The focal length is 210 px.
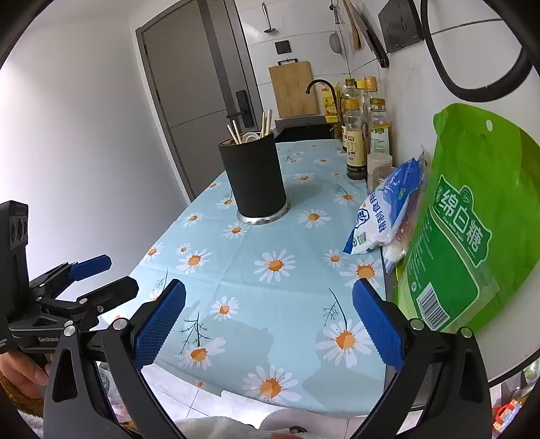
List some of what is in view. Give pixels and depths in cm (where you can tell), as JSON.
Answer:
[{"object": "green bag", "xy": [465, 220]}, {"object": "blue-and-white bag", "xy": [385, 216], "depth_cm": 27.1}]

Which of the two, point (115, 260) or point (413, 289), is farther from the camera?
point (115, 260)

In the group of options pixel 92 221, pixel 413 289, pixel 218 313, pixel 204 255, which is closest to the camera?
pixel 413 289

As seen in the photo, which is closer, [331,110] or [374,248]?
[374,248]

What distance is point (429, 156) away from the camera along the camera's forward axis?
18.5 centimetres

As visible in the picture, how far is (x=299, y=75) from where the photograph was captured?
101.1 cm

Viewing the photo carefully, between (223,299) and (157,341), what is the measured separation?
8.44 inches

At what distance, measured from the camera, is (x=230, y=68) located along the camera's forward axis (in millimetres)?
1105

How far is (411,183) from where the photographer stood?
0.633 feet

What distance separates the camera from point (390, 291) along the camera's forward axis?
0.227 m

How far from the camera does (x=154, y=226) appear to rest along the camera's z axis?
62.42 inches

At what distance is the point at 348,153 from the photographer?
1.493 feet

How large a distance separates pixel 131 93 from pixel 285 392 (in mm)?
1949

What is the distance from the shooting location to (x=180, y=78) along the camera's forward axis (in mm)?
1202

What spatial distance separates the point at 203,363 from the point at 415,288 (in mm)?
251

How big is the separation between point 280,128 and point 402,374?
1347mm

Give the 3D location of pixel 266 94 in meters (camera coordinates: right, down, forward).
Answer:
(-0.005, -0.845, 1.167)

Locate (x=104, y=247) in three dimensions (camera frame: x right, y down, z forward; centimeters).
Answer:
(-115.3, 16.4, 112.4)
